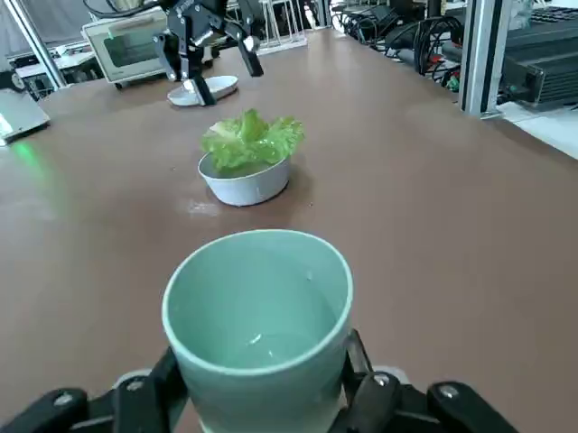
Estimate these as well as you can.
Operator: Roughly how far is pixel (542, 290) from pixel (241, 216) in the actual scene, in centimetres? Number only.
Robot: 29.7
Operator: I'm trying to figure out how much farther back pixel (452, 148) is than pixel (542, 290). Any idea, in centimetres? Number only.
Robot: 19.7
Operator: Which is nearest the camera out of pixel (158, 69) and pixel (181, 271)?
Robot: pixel (181, 271)
